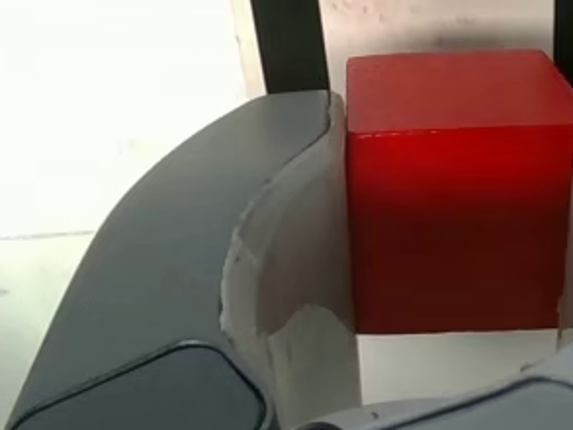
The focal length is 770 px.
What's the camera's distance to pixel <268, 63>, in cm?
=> Close to 21.0 centimeters.
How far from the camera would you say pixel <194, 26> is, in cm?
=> Looks like 20.6 centimeters.
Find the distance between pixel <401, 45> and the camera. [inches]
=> Roughly 8.0 inches from the viewpoint.
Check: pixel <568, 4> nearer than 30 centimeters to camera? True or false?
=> True.
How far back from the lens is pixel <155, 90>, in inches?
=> 8.6 inches or so.
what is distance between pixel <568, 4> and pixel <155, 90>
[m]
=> About 0.115 meters, straight-line.
